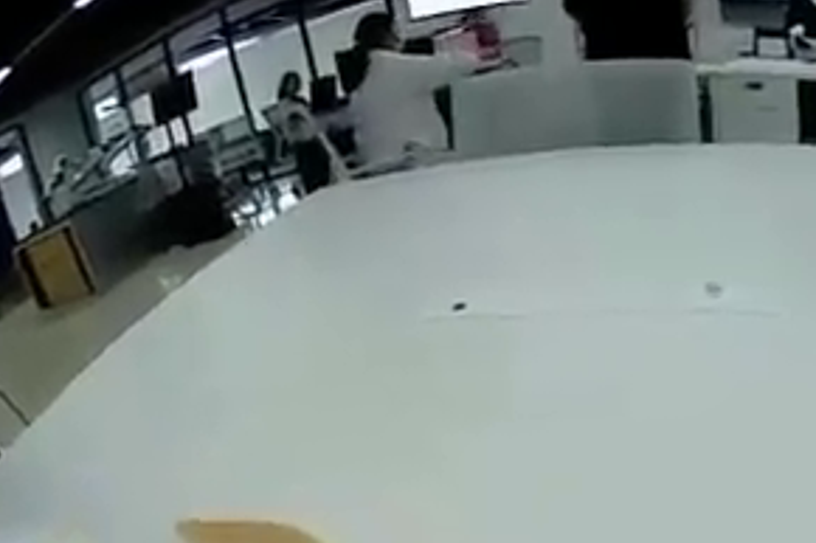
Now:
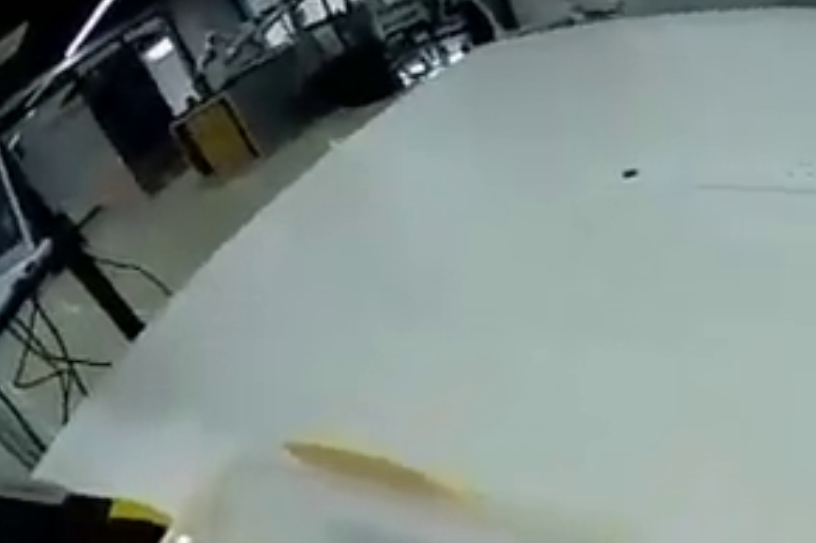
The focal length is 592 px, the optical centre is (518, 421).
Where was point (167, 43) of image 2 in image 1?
[18, 160]
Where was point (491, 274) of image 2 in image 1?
[338, 398]
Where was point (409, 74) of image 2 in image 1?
[241, 215]
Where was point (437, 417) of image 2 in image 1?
[301, 520]
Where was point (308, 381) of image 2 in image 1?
[176, 495]
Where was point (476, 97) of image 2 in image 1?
[315, 238]
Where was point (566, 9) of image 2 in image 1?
[402, 149]
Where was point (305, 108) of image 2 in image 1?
[143, 243]
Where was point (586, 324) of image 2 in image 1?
[426, 436]
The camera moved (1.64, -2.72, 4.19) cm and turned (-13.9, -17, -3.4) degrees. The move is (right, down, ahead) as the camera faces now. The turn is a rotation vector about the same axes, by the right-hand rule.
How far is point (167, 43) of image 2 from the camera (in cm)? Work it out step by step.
Match in image 1: (18, 160)
Lens distortion: too large to triangulate
Estimated depth: about 402.8 cm
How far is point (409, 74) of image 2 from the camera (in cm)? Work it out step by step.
Match in image 1: (241, 215)
Lens distortion: too large to triangulate
Estimated depth: about 377.6 cm
